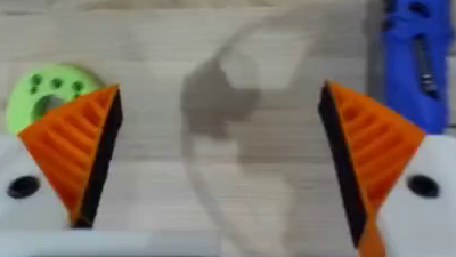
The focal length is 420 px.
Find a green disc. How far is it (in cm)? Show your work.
Position in the image: (54, 83)
Edge pixels: (6, 112), (81, 70)
Apparent size = sqrt((81 - 6)^2 + (112 - 70)^2) = 86 px
Real size: about 7.8 cm
Depth = focal length * real size / apparent size = 420 * 7.8 / 86 = 38.1 cm
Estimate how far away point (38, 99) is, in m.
0.367
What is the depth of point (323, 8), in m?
0.360
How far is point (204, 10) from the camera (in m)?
0.372
